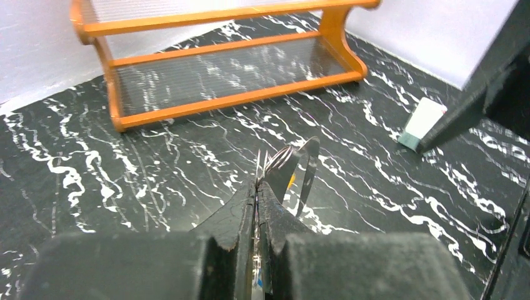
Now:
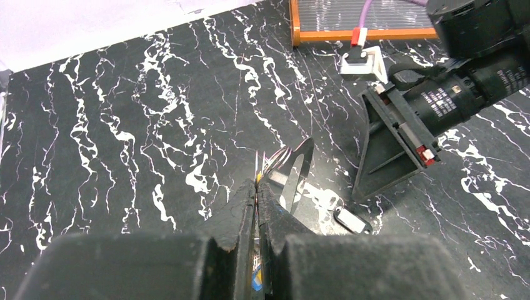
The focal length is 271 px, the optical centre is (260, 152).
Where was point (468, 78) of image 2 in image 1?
moved
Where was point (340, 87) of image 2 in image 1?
[174, 169]
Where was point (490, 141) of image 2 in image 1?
[314, 191]
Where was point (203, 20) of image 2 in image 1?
[4, 117]
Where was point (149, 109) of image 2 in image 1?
out of view
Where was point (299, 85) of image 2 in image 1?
[129, 178]
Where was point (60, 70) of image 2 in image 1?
out of view
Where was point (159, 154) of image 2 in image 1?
out of view
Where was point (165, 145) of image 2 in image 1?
out of view
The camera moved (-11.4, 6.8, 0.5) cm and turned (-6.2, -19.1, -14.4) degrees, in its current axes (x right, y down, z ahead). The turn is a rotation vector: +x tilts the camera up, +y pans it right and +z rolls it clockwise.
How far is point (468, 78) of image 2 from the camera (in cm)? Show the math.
Same point in image 1: it moved, so can't triangulate
Depth ≈ 24.8 cm
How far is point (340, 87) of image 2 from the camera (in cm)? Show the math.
Same point in image 1: (174, 169)
Lens distortion: small
Without the rotation = (174, 169) rotated by (6.2, 19.1, 14.4) degrees = (268, 130)
Disparity in x = 268 - 340 = -72 px
Pixels from centre = 268 - 260 = 8 px
Depth = (focal length × move right - pixels from centre × move ahead) / disparity = (271 × (-11.4) - 8 × 0.5) / (-72) = (-3089.4 - 4) / (-72) = -3093.4 / (-72) = 43.0 cm
